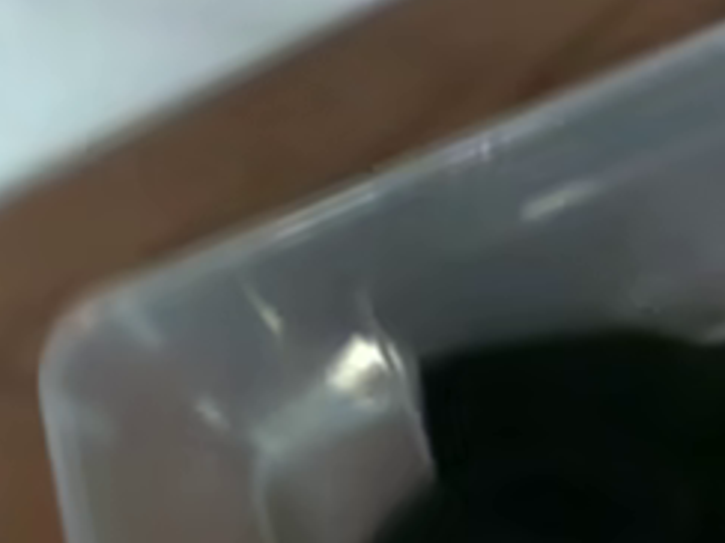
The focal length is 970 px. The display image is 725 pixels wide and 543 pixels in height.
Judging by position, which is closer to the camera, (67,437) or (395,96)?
(67,437)

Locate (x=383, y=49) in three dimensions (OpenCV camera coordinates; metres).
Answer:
(0.011, -0.113, 0.501)

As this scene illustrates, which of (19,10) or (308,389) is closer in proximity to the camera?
(308,389)

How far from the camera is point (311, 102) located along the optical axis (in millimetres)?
499

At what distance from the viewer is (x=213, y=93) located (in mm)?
521

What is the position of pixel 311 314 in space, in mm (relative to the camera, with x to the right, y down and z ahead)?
(-17, 15, 336)

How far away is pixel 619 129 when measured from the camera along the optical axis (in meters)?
0.306

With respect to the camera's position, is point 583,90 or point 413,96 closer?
point 583,90

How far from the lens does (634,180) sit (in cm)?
32.8

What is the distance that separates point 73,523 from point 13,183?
0.297 meters

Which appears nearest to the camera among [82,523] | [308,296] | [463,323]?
[82,523]

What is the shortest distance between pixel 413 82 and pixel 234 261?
0.214 m

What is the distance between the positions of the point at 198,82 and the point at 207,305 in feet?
0.766

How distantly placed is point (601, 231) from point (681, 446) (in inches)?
3.17

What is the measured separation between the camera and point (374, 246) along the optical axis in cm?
31.5

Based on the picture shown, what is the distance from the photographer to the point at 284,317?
33.3 centimetres

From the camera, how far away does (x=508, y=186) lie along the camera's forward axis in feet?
1.022

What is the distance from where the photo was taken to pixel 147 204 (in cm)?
50.1

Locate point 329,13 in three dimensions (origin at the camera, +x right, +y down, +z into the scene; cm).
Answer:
(-1.7, -13.2, 50.9)

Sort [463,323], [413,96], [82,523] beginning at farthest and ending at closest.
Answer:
[413,96] > [463,323] > [82,523]

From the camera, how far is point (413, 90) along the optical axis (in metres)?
0.485

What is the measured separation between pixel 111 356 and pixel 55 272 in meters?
0.203

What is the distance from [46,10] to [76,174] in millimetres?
102
